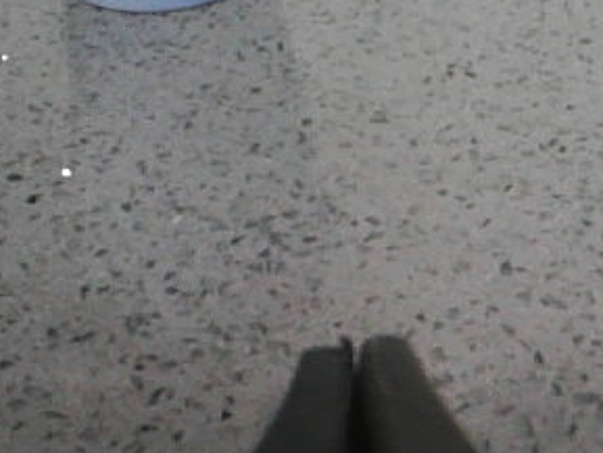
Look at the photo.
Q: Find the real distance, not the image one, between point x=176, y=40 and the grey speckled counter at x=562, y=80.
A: approx 9.1 centimetres
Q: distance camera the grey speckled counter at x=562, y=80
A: It's about 22.3 centimetres away.
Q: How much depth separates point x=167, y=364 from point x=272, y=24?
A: 7.6 centimetres behind.
